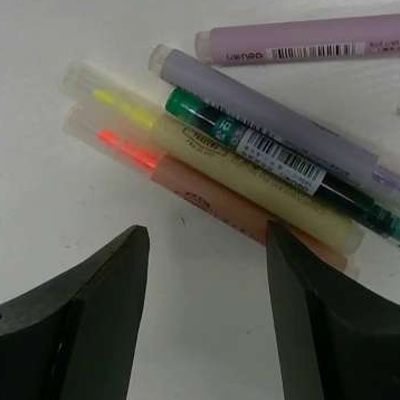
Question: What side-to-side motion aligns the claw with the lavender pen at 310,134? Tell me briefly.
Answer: 1.3 in right, more or less.

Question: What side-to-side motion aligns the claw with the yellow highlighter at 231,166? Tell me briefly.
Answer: 0.3 in right, more or less.

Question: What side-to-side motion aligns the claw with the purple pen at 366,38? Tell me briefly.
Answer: 1.8 in right, more or less.

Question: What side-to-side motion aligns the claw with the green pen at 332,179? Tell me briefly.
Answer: 1.6 in right, more or less.

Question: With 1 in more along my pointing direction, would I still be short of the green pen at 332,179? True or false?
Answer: False.

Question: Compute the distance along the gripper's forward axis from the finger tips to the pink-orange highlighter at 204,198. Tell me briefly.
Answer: About 0.6 in, forward only.

